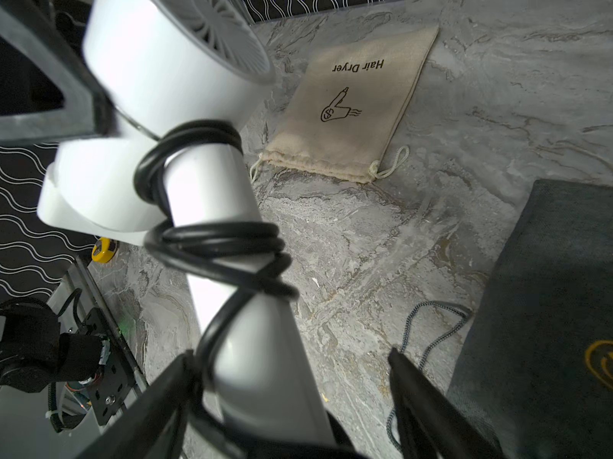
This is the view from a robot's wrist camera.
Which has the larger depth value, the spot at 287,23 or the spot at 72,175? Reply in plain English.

The spot at 287,23.

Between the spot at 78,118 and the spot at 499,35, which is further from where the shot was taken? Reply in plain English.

That's the spot at 499,35.

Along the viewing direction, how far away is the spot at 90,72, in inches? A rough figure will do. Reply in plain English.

It's roughly 4 inches from the lens.

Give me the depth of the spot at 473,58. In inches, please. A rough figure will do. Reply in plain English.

The depth is 14 inches.

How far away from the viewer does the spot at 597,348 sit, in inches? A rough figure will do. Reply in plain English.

Somewhere near 6 inches.

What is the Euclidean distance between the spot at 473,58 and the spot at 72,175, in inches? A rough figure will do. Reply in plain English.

Best guess: 17 inches.

